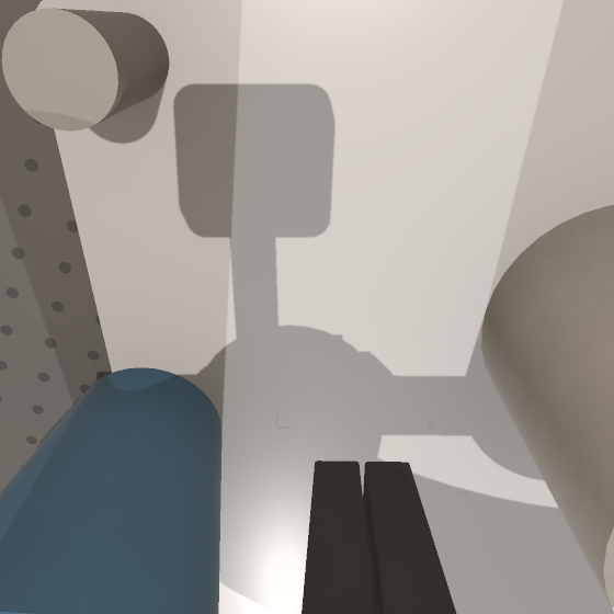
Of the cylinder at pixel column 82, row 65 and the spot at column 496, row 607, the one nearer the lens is the cylinder at pixel column 82, row 65.
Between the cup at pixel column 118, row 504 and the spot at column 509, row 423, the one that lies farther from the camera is the spot at column 509, row 423.
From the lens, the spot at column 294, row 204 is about 18.9 cm away.
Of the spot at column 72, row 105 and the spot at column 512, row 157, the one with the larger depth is the spot at column 512, row 157.
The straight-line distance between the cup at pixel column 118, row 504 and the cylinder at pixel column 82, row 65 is 10.4 cm.
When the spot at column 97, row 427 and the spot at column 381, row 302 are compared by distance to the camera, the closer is the spot at column 97, row 427.
